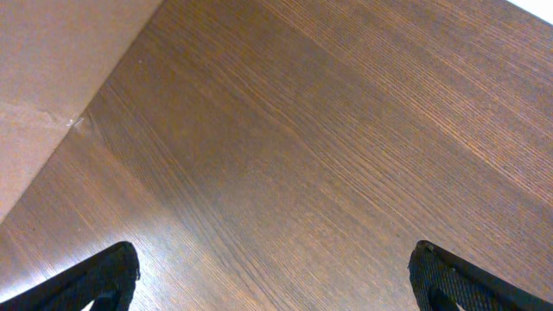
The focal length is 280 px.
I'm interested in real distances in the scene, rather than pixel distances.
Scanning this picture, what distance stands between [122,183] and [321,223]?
27.4 cm

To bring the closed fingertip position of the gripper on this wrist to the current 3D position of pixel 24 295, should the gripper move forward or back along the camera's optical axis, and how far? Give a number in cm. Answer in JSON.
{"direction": "back", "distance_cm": 3.5}

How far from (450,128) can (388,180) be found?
0.08 meters

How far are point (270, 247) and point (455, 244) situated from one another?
19.7cm

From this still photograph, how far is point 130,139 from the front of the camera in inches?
15.16

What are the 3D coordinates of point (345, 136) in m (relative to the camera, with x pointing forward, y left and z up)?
(0.319, -0.076, 0.022)

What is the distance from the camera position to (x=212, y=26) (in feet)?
1.21

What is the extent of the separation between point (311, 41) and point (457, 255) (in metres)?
0.28

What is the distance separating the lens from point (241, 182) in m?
0.34

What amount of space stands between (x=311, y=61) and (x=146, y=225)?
29.7 centimetres

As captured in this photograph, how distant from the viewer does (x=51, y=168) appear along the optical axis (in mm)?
414

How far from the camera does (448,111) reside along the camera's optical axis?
0.972 ft

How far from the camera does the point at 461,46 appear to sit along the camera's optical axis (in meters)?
0.30

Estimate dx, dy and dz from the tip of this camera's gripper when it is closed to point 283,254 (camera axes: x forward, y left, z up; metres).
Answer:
(0.229, -0.008, -0.080)

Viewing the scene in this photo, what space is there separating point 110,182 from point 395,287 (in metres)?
0.38

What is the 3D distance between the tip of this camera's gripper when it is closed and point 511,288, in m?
0.06

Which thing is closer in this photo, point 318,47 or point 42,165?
point 318,47

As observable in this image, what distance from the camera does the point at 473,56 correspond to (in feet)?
0.97

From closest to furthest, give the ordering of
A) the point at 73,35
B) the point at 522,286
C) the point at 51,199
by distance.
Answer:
the point at 522,286 < the point at 73,35 < the point at 51,199

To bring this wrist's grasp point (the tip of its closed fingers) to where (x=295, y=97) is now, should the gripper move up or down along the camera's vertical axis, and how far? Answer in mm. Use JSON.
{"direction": "up", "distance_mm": 104}

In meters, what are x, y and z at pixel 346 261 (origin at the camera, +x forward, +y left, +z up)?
(0.308, -0.075, -0.116)

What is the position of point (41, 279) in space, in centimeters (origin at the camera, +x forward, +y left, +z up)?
(40.2, 34.2, -17.8)

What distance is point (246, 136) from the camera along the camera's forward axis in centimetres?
34.6

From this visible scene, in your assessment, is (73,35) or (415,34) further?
(73,35)

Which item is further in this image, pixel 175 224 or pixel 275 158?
pixel 175 224

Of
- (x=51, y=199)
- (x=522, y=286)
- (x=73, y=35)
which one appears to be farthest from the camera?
(x=51, y=199)

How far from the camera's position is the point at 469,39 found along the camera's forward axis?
29.8cm
